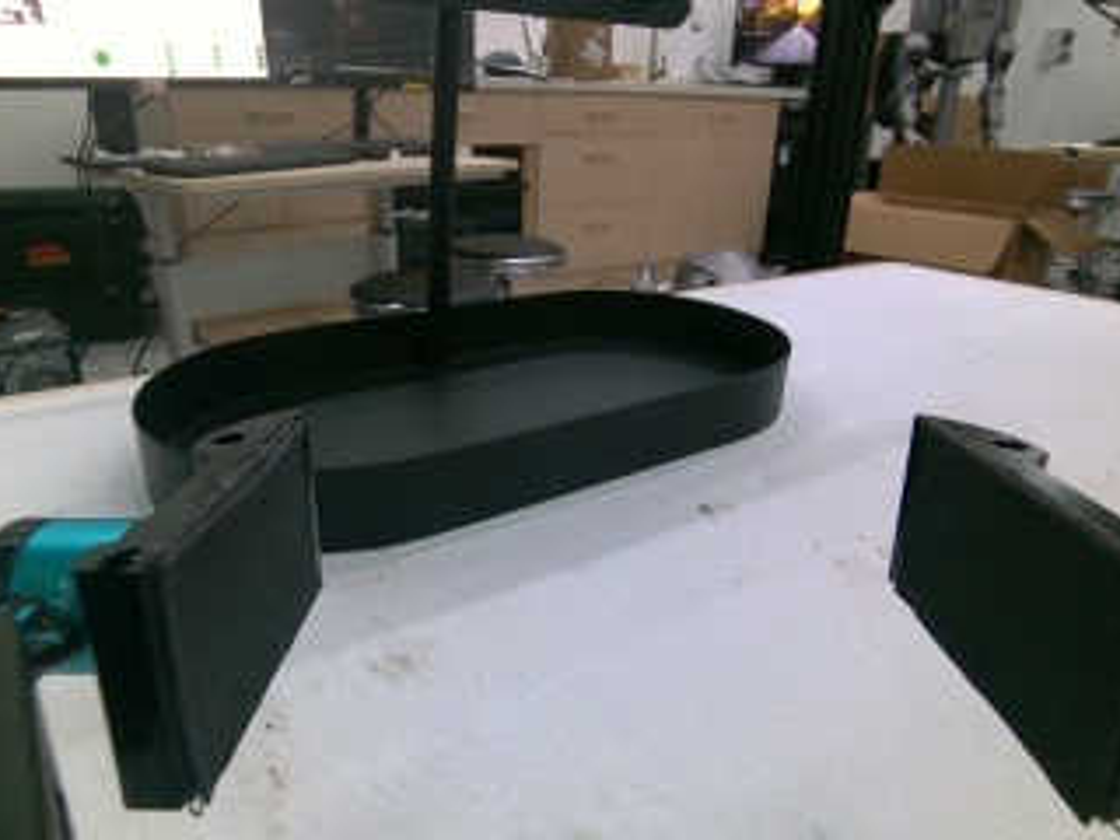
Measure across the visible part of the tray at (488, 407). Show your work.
Physical span ≈ 25.6 cm
Edges: (145, 467), (785, 371)
Span in pixels = √((785 - 145)² + (467 - 371)²) = 647 px
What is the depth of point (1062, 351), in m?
0.47
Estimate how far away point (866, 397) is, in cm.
38.7
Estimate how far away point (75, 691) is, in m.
0.19
